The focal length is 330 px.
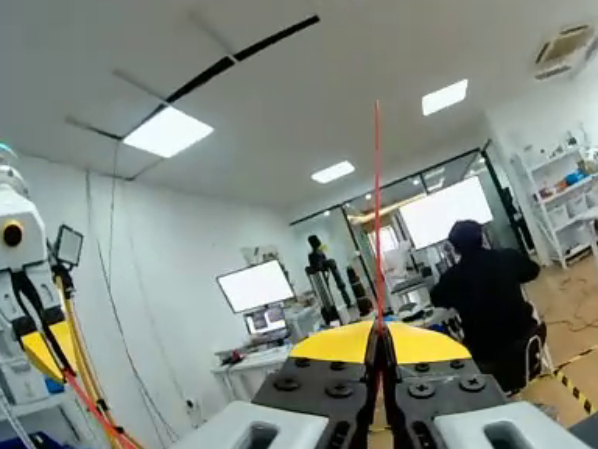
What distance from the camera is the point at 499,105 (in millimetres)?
4005

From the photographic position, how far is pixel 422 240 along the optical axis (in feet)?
7.298

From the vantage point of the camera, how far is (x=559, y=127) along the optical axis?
11.697 ft

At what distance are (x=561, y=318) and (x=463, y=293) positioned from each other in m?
1.636

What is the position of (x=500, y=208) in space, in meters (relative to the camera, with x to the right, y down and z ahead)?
(3.616, -0.226, 5.139)

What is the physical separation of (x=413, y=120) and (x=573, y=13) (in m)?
2.429

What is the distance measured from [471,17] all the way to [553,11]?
103.8cm

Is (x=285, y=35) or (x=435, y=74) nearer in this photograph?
(x=285, y=35)

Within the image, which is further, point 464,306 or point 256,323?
point 256,323

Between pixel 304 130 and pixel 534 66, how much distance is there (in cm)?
298.8

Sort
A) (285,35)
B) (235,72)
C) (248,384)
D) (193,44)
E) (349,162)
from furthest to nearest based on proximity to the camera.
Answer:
(349,162) → (248,384) → (235,72) → (285,35) → (193,44)

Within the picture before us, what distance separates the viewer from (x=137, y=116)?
2141mm

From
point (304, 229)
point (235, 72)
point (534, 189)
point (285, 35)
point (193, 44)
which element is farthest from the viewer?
point (304, 229)

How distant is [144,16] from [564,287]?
434.0 cm

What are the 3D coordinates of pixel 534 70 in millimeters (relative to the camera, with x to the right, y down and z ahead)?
(2945, -1946, 3051)

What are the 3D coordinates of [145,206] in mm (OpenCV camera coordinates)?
(-1640, -136, 3210)

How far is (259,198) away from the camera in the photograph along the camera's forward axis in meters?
5.250

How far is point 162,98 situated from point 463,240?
2143 millimetres

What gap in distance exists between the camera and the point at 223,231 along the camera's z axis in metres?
4.444

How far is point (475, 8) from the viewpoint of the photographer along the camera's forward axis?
1.815 meters

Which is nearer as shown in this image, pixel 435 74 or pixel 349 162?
pixel 435 74

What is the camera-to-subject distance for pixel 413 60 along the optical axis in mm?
2456

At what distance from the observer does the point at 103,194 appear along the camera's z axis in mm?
2688
